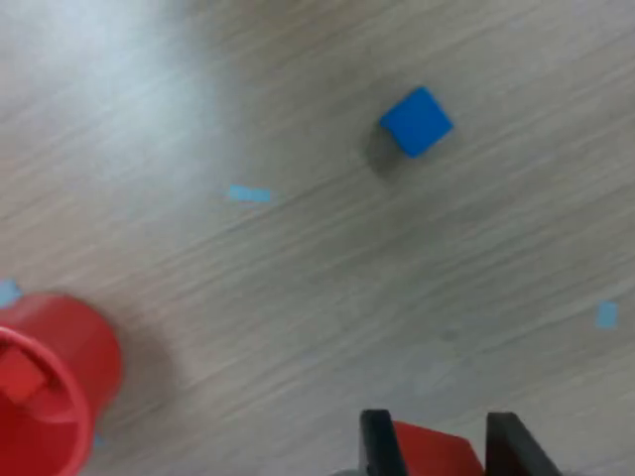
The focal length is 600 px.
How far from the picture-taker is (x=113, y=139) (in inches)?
12.92

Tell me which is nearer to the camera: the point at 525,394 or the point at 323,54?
the point at 323,54

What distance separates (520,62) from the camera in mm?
315

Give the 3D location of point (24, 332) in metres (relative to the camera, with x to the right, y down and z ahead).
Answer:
(-0.132, 0.042, 0.277)

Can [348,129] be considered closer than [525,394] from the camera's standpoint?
Yes

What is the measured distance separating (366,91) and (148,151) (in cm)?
12.2

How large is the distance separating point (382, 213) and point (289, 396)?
122 mm

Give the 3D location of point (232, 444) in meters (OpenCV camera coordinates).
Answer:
(-0.050, 0.123, 0.366)

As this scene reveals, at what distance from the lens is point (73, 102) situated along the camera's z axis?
0.324m

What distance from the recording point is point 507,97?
0.319 metres

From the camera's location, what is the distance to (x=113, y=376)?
33.0 cm

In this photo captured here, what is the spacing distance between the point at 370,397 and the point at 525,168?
0.157 metres

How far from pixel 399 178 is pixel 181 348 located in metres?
0.159

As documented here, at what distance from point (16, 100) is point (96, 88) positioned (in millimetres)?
44

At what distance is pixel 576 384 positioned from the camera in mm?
352

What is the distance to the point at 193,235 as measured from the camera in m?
0.339

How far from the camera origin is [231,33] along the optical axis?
0.315 meters

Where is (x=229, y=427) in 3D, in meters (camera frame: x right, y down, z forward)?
(-0.052, 0.112, 0.364)

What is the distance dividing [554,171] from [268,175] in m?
0.153

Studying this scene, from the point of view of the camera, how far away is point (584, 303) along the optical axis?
34.2 centimetres

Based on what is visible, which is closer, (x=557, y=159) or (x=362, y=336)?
(x=557, y=159)
